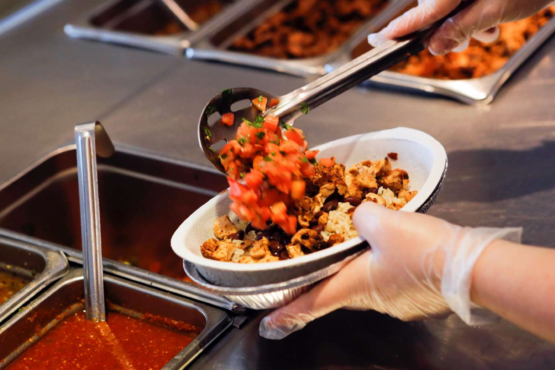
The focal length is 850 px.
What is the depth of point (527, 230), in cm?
74.3
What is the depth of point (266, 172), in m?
0.62
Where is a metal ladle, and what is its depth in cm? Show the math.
Position in the image: (90, 213)
Endpoints: (90, 123), (93, 321)
Span in the image = √((93 − 90)² + (321 − 123)²) = 198 px
True span ≈ 16.9 cm
Depth = focal length × true span ÷ span in the image = 850 × 16.9 ÷ 198 = 72.6 cm
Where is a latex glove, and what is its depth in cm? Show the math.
Position in the image: (397, 271)
Endpoints: (261, 322), (521, 231)
Span in the image = √((521 − 261)² + (322 − 231)²) = 275 px
True span ≈ 19.3 cm
Depth = focal length × true span ÷ span in the image = 850 × 19.3 ÷ 275 = 59.7 cm
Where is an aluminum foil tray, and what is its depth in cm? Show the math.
Position in the image: (268, 289)
Endpoints: (196, 283), (368, 249)
Span in the image = √((368 − 196)² + (283 − 249)²) = 175 px
True span ≈ 12.6 cm
Depth = focal length × true span ÷ span in the image = 850 × 12.6 ÷ 175 = 61.2 cm
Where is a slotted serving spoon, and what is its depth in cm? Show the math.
Position in the image: (306, 91)
Endpoints: (199, 136), (470, 3)
Span in the image = √((470 − 199)² + (136 − 3)²) = 302 px
True span ≈ 25.5 cm
Depth = focal length × true span ÷ span in the image = 850 × 25.5 ÷ 302 = 71.8 cm
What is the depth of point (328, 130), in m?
0.90
